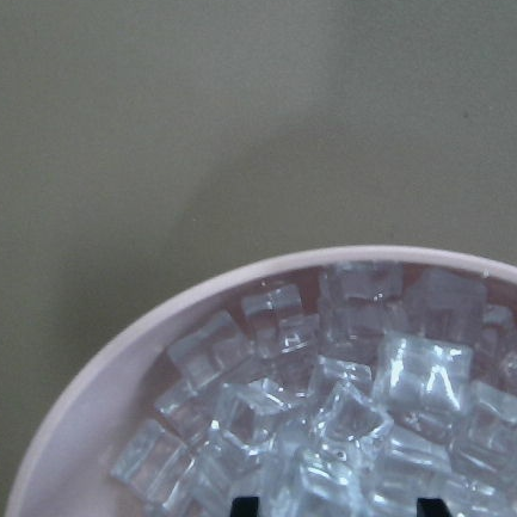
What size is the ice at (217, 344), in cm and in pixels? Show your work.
True size ~ 2.4 cm
Edge pixels: (180, 371), (239, 330)
Size in the image = sqrt((239 - 180)**2 + (371 - 330)**2) = 72 px
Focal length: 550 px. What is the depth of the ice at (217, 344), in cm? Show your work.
Distance = focal length * true size / size in the image = 550 * 2.4 / 72 = 18.3 cm
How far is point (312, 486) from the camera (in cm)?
17.0
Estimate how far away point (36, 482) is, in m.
0.14
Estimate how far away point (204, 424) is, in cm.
19.1
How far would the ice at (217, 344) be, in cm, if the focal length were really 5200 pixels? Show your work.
Distance = focal length * true size / size in the image = 5200 * 2.4 / 72 = 173.3 cm
